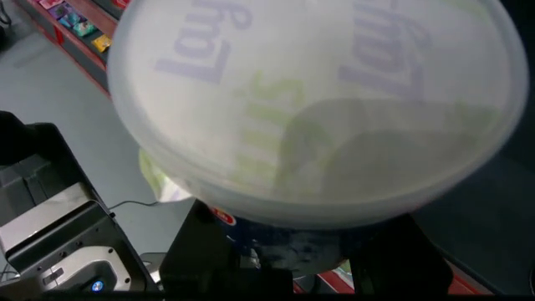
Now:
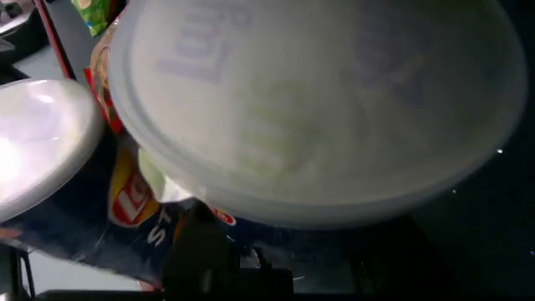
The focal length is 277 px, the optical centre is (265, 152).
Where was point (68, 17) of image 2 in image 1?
out of view
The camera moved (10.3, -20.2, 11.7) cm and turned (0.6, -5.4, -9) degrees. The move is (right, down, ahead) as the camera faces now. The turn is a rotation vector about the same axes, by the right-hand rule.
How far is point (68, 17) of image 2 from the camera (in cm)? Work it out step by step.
Match in image 1: out of view, so can't triangulate
Depth by eye ≈ 58.4 cm
